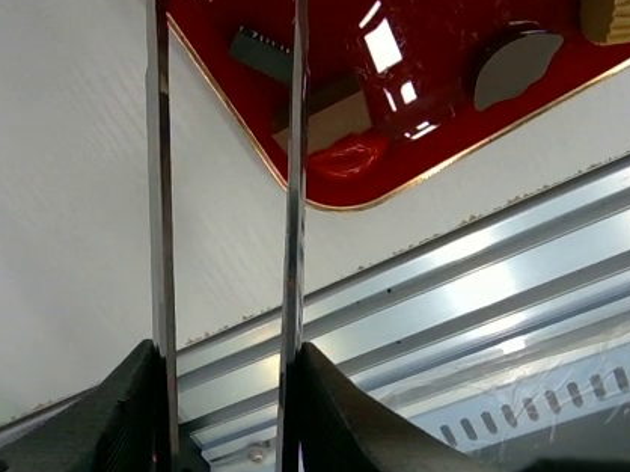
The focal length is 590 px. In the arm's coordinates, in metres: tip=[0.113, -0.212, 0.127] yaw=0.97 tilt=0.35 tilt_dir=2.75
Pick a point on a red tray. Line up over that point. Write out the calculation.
Red tray: pixel (446, 6)
Where the gripper would land: (249, 187)
Offset right in the image ≈ 0.068 m
Offset up in the image ≈ 0.071 m
Image right, in the arm's axes = (cos(yaw), sin(yaw)) = (cos(0.97), sin(0.97)) = (0.565, 0.825)
Image up, in the arm's axes = (-sin(yaw), cos(yaw)) = (-0.825, 0.565)
Move = offset right × image right + offset up × image up = 0.068 × (0.565, 0.825) + 0.071 × (-0.825, 0.565) = (-0.020, 0.096) m
New position = tip + move = (0.113, -0.212) + (-0.020, 0.096) = (0.093, -0.116) m
Length of the move = √((-0.020)² + 0.096²) = 0.098 m
Lined up to begin with (within 0.02 m)? 0.098 ≥ 0.02, so no
